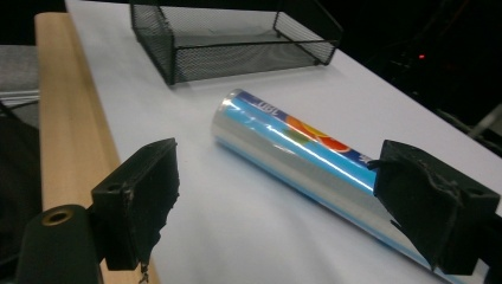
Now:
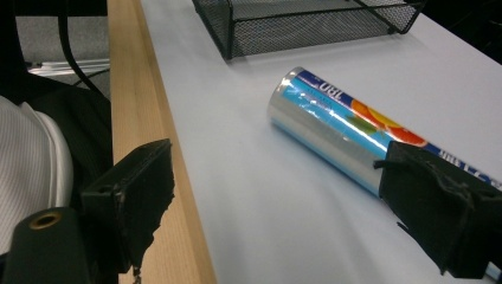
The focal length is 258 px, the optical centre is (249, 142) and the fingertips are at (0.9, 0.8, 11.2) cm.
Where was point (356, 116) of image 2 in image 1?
[292, 129]
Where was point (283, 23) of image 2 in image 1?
[222, 52]
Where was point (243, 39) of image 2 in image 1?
[185, 66]
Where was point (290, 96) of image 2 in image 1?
[232, 114]
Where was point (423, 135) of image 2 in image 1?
[346, 143]
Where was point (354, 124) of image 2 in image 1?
[289, 136]
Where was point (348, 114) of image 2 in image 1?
[284, 127]
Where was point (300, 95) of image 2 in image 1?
[240, 112]
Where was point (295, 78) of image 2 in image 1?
[235, 98]
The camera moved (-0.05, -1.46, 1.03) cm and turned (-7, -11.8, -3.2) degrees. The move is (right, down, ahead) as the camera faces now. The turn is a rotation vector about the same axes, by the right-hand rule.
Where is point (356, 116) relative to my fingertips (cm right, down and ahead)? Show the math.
Match in image 1: (292, 129)
Lens distortion: small
With the camera's turn undone = (292, 129) rotated by (7, 11.8, 3.2) degrees = (352, 99)
Parallax in y = 99 - 116 = -17 px
Pixels from centre = 99 - 142 = -43 px
Depth = (focal length * move down - pixels from centre * move ahead) / parallax = (258 * (-1.46) - (-43) * 1.03) / (-17) = (-376.68 - (-44.29)) / (-17) = -332.39 / (-17) = 19.6 cm
Right of the camera = (x - centre x) * depth / focal length = (356 - 249) * 19.6 / 258 = 8.1 cm
Down from the camera = (y - centre y) * depth / focal length = (116 - 142) * 19.6 / 258 = -2.0 cm
From the fingertips = (right, down, depth) - fingertips = (8.1, -2.0, 19.6) - (0.9, 0.8, 11.2) = (7.2, -2.8, 8.4) cm
Is that point where the fingertips would close? no
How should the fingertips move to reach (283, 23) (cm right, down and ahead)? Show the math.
Match in image 1: (222, 52)
Lens distortion: small
With the camera's turn undone = (222, 52) rotated by (7, 11.8, 3.2) degrees = (282, 15)
Parallax in y = 15 - 23 = -8 px, too small to triangulate
Depth by eye ~ 31.7 cm
Right of the camera ~ 4.2 cm
Down from the camera ~ -14.8 cm
From the fingertips = (right, down, depth) - fingertips = (4.2, -14.8, 31.7) - (0.9, 0.8, 11.2) = (3.3, -15.6, 20.5) cm
Is that point where the fingertips would close? no
